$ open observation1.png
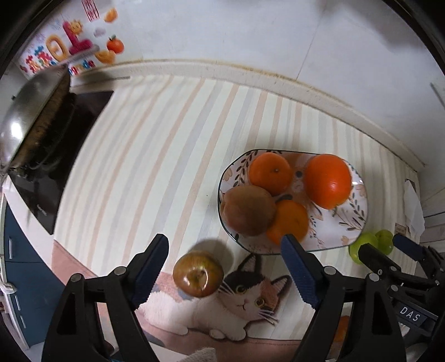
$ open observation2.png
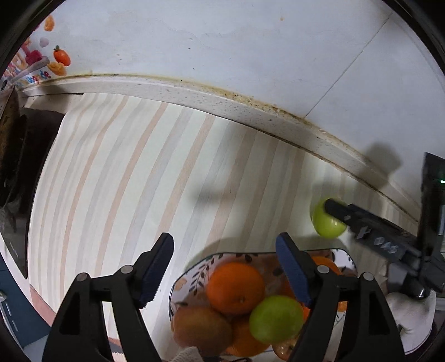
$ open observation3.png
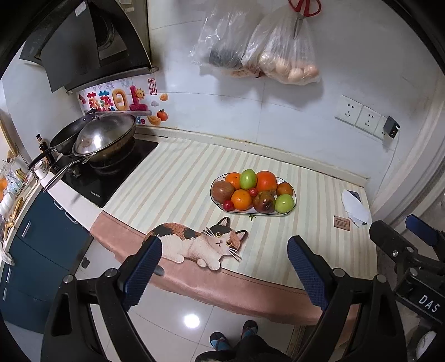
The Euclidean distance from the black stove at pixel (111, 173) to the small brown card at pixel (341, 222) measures 897 mm.
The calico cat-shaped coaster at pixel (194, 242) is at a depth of 441 mm.
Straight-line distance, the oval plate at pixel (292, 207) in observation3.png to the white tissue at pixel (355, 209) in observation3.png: 279 mm.
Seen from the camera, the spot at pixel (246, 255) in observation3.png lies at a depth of 419 mm.
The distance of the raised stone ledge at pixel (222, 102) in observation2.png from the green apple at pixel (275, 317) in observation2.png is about 245 mm.
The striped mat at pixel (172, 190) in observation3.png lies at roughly 561 mm from the camera.
